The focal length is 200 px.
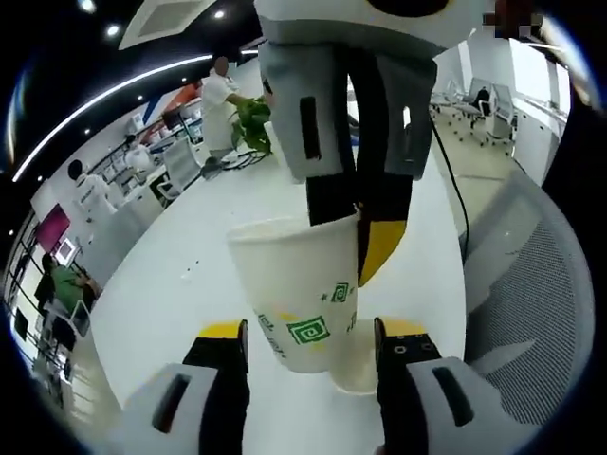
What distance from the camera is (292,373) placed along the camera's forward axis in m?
0.236

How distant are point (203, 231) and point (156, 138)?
5195mm

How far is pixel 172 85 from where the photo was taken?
345.5 cm

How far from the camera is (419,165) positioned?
84 mm

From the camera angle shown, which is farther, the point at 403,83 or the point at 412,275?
the point at 412,275

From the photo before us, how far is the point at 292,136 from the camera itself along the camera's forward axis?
7.6cm

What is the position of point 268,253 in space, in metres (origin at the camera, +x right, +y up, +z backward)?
(-0.015, -0.010, -0.076)

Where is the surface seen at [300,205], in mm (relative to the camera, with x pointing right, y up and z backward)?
(-22, 61, -535)

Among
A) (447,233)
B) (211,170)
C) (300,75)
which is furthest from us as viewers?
(211,170)

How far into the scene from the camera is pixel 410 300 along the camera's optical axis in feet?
0.889

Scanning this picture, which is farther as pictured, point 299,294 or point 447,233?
point 447,233

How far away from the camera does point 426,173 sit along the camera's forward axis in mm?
494

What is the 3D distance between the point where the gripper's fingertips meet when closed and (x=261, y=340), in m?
0.224

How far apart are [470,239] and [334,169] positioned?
401 mm

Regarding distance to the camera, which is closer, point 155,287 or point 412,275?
point 412,275

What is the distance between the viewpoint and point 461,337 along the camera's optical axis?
0.195m

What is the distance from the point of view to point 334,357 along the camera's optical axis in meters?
0.096

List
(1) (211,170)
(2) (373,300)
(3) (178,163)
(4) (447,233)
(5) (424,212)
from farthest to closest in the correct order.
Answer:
(3) (178,163), (1) (211,170), (5) (424,212), (4) (447,233), (2) (373,300)

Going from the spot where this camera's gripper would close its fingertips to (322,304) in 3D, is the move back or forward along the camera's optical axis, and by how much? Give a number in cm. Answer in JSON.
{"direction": "back", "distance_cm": 4.0}

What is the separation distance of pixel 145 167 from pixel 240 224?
12.250 feet

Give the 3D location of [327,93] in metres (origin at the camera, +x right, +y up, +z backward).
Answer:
(0.008, 0.055, -0.068)

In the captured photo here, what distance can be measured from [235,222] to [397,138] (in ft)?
1.815

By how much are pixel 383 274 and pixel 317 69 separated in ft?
1.054

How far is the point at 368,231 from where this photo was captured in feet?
0.323

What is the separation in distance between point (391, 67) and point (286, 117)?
0.052 m

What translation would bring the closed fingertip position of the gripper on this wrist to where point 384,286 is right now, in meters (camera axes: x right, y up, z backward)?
(0.127, -0.045, -0.179)

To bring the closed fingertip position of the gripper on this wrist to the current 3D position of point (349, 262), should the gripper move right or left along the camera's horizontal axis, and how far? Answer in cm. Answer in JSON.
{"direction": "right", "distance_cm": 2.1}
